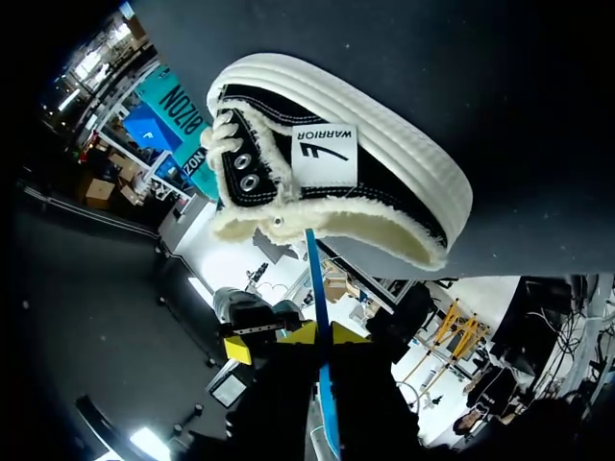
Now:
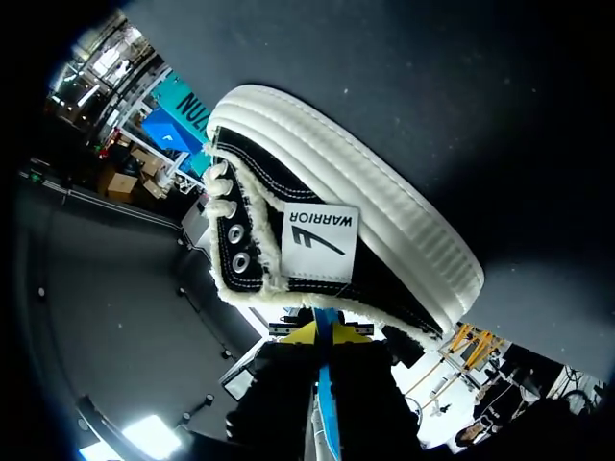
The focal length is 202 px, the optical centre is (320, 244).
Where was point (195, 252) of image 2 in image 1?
[173, 260]
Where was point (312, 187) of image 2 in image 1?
[317, 112]
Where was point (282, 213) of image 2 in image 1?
[289, 136]
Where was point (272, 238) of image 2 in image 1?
[281, 157]
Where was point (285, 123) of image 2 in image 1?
[292, 73]
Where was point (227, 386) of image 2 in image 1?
[215, 393]
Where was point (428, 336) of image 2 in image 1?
[434, 241]
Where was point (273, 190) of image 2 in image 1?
[280, 121]
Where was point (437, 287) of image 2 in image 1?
[434, 188]
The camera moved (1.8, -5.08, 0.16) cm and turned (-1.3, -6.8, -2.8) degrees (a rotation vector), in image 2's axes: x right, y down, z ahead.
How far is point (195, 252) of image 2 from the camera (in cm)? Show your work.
Same point in image 1: (173, 260)
Lens distortion: too large to triangulate
Estimated depth ≈ 305.9 cm
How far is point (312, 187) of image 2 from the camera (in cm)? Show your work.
Same point in image 1: (317, 112)
Lens distortion: too large to triangulate
Estimated depth ≈ 9.7 cm
